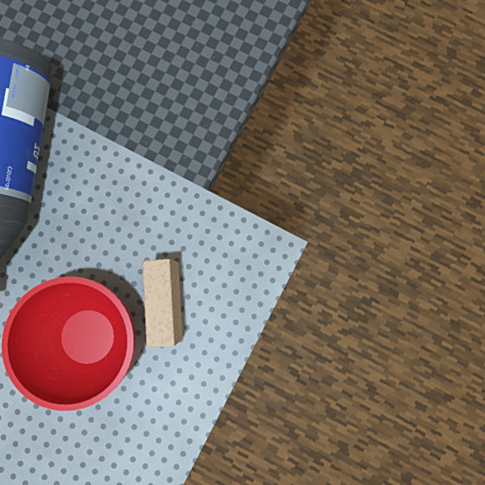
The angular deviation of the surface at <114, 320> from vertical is 45 deg.
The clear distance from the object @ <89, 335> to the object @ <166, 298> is 0.011 m.
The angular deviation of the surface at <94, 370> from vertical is 45 deg.
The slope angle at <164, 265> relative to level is 1 deg.
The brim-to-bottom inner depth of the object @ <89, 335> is 0.049 m.
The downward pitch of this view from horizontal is 84 deg.
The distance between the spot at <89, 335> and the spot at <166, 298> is 0.099 m.
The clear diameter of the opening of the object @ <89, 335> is 0.097 m.
